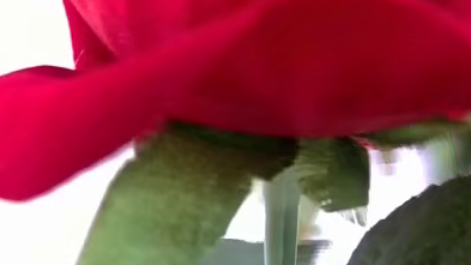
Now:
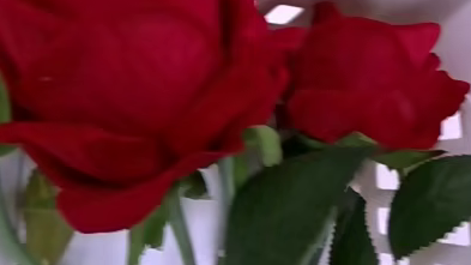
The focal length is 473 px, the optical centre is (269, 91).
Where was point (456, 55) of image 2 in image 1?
out of view
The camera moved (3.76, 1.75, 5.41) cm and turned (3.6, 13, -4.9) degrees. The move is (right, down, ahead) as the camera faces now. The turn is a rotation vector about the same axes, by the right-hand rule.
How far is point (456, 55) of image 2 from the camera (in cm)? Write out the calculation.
Same point in image 1: out of view, so can't triangulate
Estimated depth: about 22.7 cm
